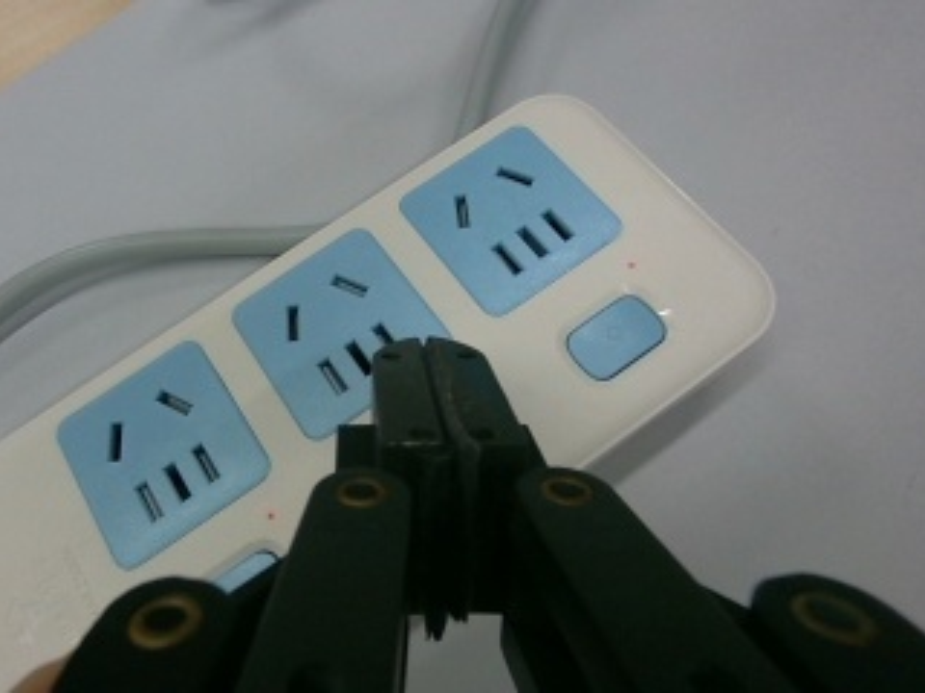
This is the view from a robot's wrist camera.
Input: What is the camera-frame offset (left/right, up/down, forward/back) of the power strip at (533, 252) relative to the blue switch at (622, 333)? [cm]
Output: 1.5 centimeters to the left; 1.6 centimeters up; 0.8 centimeters forward
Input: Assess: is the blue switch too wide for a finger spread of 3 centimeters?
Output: No
